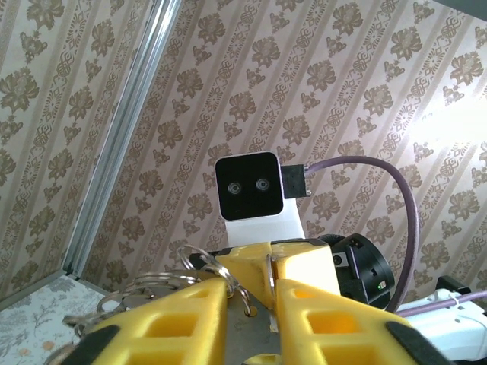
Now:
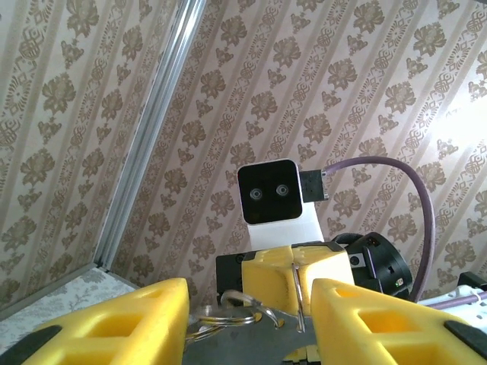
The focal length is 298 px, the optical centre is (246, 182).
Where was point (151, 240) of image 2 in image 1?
[125, 245]
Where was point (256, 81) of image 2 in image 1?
[235, 81]
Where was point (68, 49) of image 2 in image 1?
[28, 41]
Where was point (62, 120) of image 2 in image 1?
[24, 119]
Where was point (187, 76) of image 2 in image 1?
[163, 74]
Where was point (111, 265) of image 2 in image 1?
[82, 272]
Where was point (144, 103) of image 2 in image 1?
[117, 101]
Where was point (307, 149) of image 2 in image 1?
[286, 151]
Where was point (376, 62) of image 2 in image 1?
[354, 65]
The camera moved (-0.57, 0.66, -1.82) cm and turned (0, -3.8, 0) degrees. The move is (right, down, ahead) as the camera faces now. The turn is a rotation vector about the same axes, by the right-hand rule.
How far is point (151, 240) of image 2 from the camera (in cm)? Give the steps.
In image 1: (125, 245)
Lens distortion: small
Without the rotation = (125, 245) rotated by (0, 3.8, 0) degrees = (147, 243)
Parallax in x = 147 - 151 = -4 px, too small to triangulate
Depth ≈ 83.5 cm
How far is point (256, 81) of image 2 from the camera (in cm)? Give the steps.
In image 1: (235, 81)
Lens distortion: small
Without the rotation = (235, 81) rotated by (0, 3.8, 0) degrees = (255, 81)
Parallax in x = 255 - 256 = -1 px, too small to triangulate
Depth ≈ 72.6 cm
